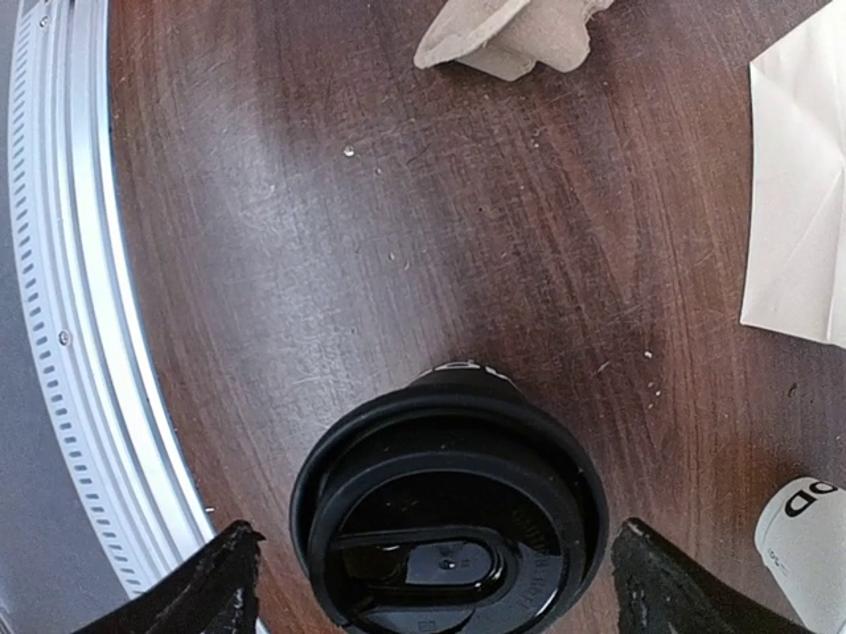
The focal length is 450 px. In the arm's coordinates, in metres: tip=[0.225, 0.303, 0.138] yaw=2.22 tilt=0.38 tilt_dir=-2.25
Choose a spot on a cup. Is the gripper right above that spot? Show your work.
Cup: pixel (788, 542)
Where the gripper would land: (438, 547)
Gap right in the picture ≈ 0.186 m
Gap up in the picture ≈ -0.079 m
Picture right, in the arm's axes = (cos(yaw), sin(yaw)) = (cos(2.22), sin(2.22)) = (-0.605, 0.797)
Picture up, in the arm's axes = (-sin(yaw), cos(yaw)) = (-0.797, -0.605)
Move = gap right × picture right + gap up × picture up = 0.186 × (-0.605, 0.797) + (-0.079) × (-0.797, -0.605) = (-0.050, 0.196) m
Goal = tip + move = (0.225, 0.303) + (-0.050, 0.196) = (0.175, 0.499) m
Length of the move = √((-0.050)² + 0.196²) = 0.202 m
Lined up (within 0.02 m)? 0.202 ≥ 0.02, so no
